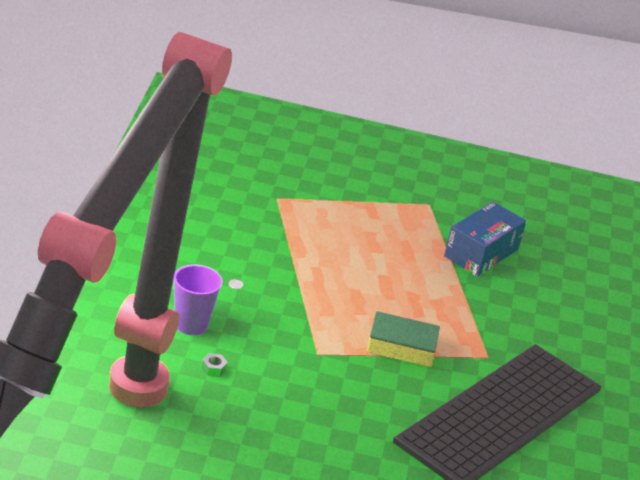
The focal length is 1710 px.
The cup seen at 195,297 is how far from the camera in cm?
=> 256 cm.
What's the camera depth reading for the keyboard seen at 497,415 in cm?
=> 255 cm.
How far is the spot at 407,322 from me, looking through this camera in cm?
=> 267 cm.
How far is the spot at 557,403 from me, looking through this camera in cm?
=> 259 cm.
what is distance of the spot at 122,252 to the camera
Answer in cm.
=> 276 cm.
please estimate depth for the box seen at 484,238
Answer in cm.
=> 284 cm.
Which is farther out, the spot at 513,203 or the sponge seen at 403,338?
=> The spot at 513,203.
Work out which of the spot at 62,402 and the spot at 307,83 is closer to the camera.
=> The spot at 62,402.
